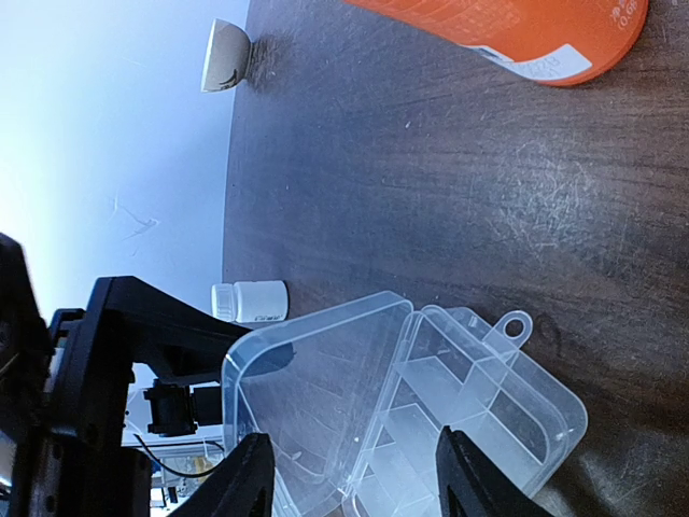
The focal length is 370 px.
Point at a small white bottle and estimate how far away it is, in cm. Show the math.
Pixel: (240, 302)
Edges: (212, 302), (287, 302)
Size in pixels = 287 - 212 = 75 px
Actual size: about 5.9 cm
Distance from the camera = focal length * actual size / size in pixels = 370 * 5.9 / 75 = 29.1 cm
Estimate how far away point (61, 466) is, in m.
0.092
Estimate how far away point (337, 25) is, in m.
0.210
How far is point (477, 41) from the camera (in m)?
0.065
